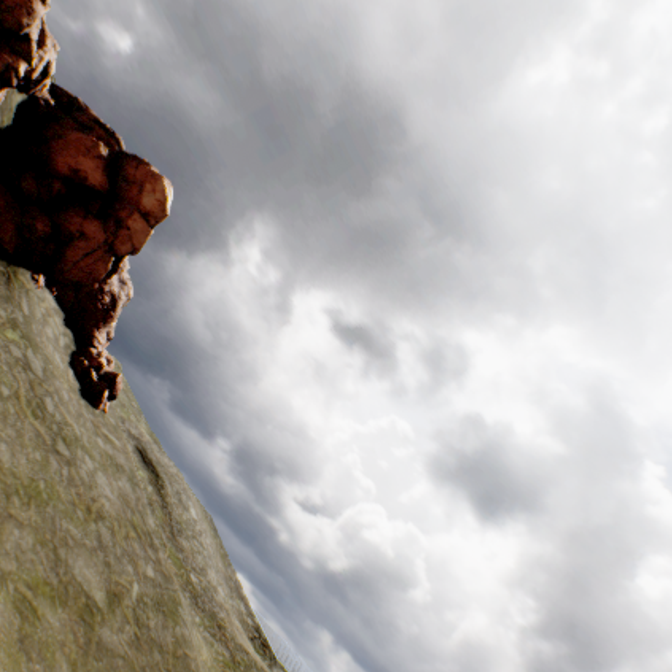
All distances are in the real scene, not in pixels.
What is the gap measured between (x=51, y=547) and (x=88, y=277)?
49.7 feet

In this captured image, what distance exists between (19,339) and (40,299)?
421 cm

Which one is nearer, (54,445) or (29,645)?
(29,645)

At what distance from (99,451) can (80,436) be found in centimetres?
161

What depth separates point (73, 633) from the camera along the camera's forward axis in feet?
45.8

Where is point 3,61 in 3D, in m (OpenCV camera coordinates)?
(-11.12, -9.14, 17.11)

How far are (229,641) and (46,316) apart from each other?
26925mm

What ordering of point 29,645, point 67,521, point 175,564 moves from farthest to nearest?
point 175,564
point 67,521
point 29,645

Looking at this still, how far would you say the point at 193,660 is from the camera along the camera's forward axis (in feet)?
65.2

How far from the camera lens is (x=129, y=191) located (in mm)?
26360

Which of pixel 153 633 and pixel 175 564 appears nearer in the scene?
pixel 153 633

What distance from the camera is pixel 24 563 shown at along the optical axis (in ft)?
43.8

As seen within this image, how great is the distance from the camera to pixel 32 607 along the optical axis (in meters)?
12.8

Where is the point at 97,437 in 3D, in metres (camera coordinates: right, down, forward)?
(-10.58, 4.51, 22.33)

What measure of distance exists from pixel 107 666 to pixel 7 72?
19.3m

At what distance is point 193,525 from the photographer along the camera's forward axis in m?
47.6

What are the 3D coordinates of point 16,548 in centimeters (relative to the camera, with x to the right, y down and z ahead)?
(-846, 563, 1329)

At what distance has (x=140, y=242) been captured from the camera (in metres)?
26.9

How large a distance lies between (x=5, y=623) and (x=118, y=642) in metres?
5.61

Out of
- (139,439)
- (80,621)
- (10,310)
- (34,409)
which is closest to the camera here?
(80,621)

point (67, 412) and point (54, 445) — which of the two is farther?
point (67, 412)

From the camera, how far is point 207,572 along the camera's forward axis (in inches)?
1708

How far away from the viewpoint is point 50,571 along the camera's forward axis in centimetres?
1430
